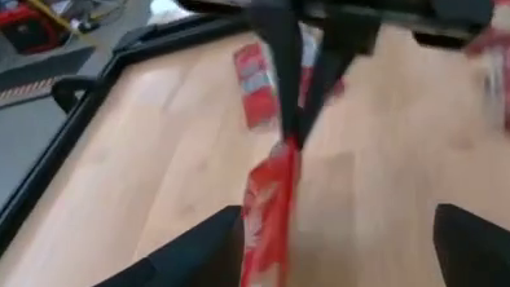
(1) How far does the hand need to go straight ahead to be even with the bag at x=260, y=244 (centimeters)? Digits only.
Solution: 7.3
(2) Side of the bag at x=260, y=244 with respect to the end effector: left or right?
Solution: left
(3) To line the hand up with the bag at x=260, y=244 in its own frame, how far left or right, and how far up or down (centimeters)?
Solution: 3.1 left / 5.0 down
